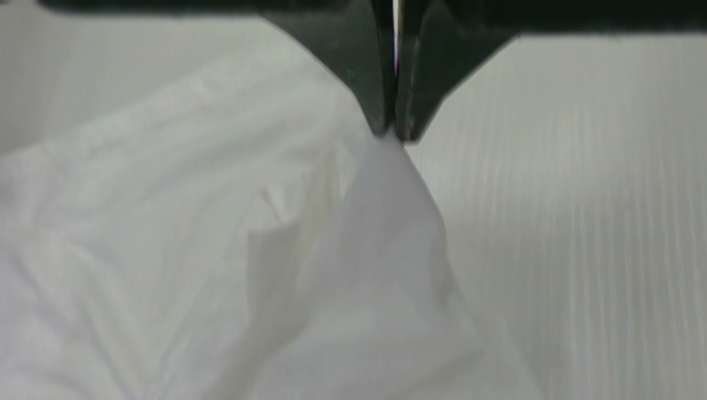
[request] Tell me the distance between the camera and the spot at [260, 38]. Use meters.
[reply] 0.290 m.
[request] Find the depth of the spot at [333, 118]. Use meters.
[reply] 0.254 m.
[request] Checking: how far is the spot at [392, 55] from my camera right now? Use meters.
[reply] 0.094 m.
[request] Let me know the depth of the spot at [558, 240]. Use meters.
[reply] 0.196 m.
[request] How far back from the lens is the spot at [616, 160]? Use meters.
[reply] 0.197 m.
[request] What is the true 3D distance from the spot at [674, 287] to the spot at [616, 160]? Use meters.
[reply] 0.051 m.
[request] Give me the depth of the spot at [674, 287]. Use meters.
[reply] 0.176 m.
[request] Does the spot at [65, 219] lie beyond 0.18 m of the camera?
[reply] Yes.
